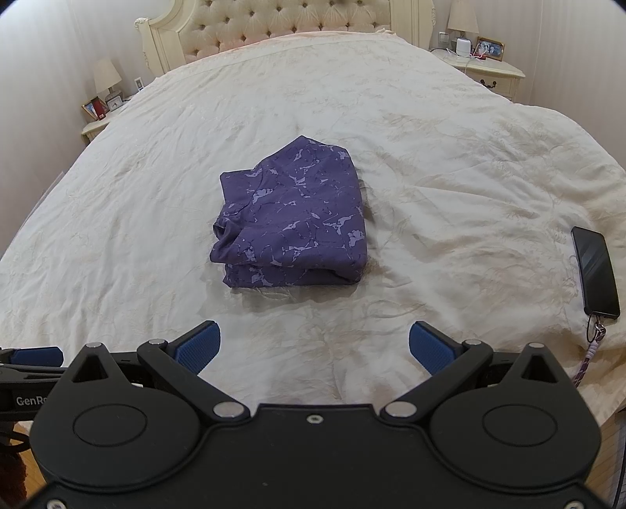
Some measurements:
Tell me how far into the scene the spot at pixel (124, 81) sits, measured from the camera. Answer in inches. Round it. 53 inches
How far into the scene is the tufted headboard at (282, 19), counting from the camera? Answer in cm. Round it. 118 centimetres
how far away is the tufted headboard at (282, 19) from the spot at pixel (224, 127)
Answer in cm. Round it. 103 centimetres
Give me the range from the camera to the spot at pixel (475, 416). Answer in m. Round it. 0.05 metres
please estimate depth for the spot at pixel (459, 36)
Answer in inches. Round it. 46 inches
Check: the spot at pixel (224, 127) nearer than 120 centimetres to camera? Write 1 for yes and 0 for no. 1
